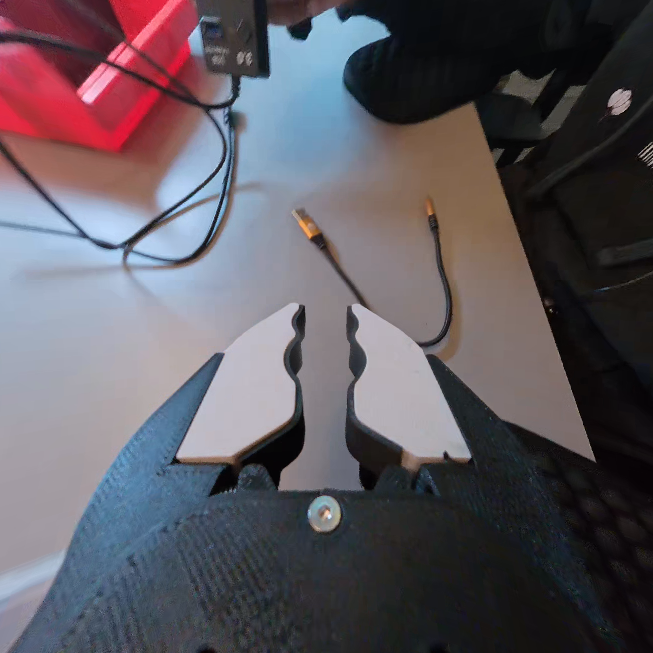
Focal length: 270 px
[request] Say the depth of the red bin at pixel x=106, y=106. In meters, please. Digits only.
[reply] 0.245
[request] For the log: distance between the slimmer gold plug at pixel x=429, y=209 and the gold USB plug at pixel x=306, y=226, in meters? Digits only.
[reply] 0.116
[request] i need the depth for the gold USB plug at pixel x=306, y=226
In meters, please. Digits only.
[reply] 0.246
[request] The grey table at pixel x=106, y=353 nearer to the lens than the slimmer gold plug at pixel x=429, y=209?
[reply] yes
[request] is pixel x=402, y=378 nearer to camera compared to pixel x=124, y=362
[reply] yes
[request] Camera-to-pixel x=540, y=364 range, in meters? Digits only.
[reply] 0.213
